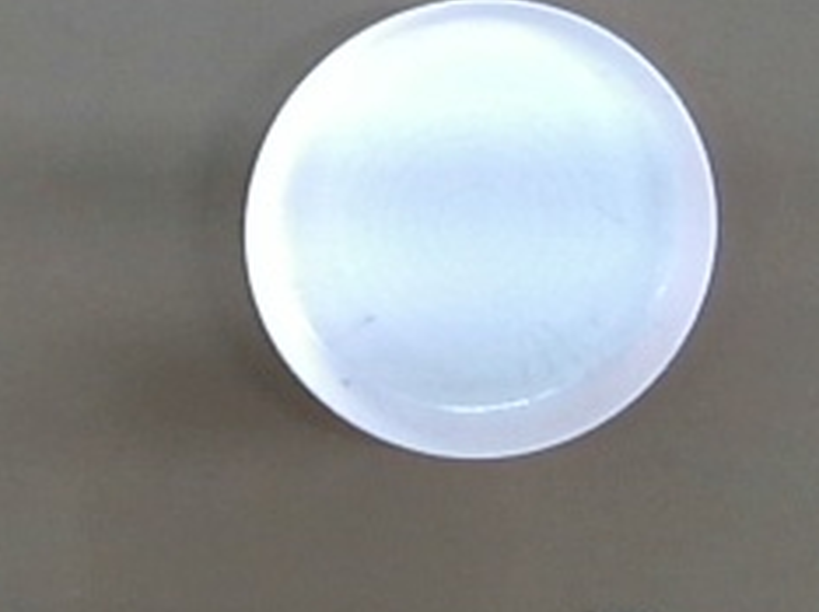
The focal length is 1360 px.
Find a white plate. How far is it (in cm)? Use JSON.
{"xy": [481, 218], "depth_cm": 54.7}
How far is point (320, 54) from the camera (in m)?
0.541
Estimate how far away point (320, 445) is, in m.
0.566
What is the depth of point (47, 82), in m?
0.543
